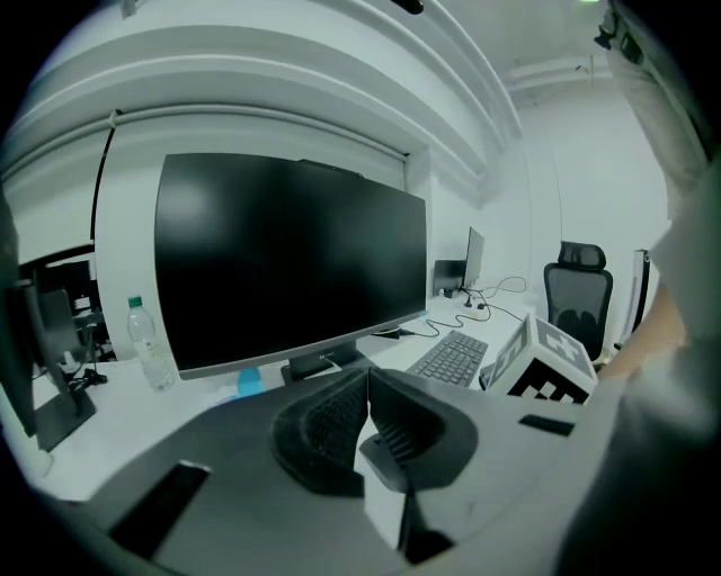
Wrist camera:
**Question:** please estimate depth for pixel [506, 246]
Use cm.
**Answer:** 135.8 cm

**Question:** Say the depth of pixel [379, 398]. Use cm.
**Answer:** 9.3 cm

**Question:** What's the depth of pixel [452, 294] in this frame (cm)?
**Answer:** 105.6 cm

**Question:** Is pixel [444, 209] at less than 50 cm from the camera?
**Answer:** no

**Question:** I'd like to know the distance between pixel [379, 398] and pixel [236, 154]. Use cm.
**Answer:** 33.3 cm

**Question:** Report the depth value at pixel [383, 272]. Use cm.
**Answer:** 35.3 cm

